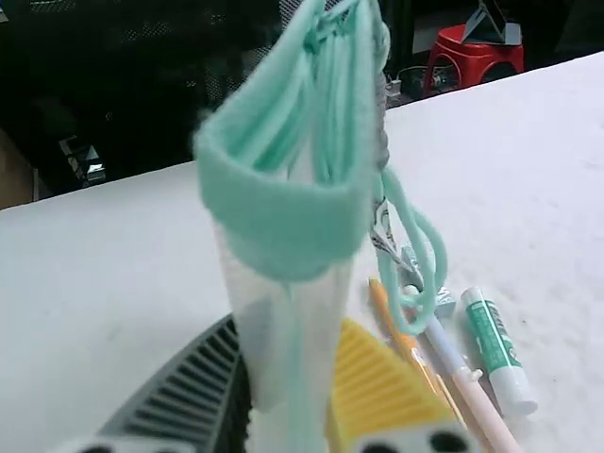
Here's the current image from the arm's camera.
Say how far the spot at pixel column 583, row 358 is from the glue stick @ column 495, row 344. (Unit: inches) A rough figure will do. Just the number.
2

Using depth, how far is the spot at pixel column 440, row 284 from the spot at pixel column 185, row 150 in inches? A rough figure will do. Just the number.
17

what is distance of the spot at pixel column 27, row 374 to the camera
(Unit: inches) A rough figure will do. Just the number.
11

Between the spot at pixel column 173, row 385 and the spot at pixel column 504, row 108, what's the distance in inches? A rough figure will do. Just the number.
21

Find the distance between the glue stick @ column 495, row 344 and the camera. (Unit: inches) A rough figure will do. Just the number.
10

